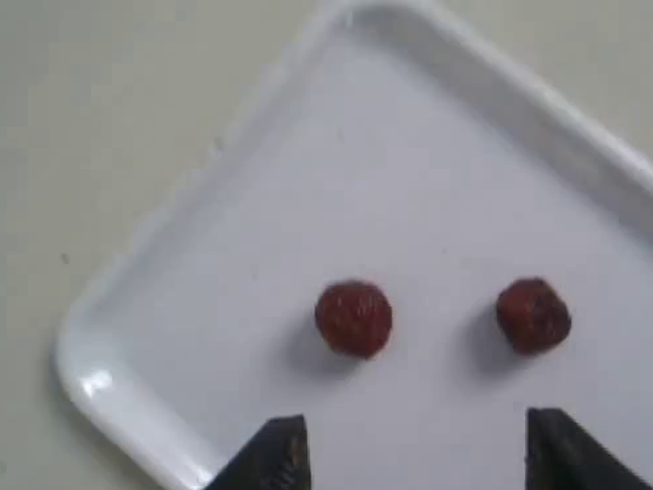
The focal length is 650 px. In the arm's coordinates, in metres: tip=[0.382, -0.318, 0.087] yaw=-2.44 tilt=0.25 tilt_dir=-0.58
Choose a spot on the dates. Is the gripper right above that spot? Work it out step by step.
Dates: at (355, 318)
Spot straight below the gripper: (432, 342)
Error right in the picture ~ -0.024 m
Error up in the picture ~ 0.011 m
Picture right, in the arm's axes = (cos(yaw), sin(yaw)) = (cos(-2.44), sin(-2.44)) = (-0.764, -0.645)
Picture up, in the arm's axes = (-sin(yaw), cos(yaw)) = (0.645, -0.764)
Move = error right * picture right + error up * picture up = -0.024 * (-0.764, -0.645) + 0.011 * (0.645, -0.764) = (0.025, 0.007) m
New position = tip + move = (0.382, -0.318) + (0.025, 0.007) = (0.407, -0.311) m
Length of the move = sqrt(0.025**2 + 0.007**2) = 0.026 m
Lined up (within 0.02 m)? 0.026 >= 0.02, so no
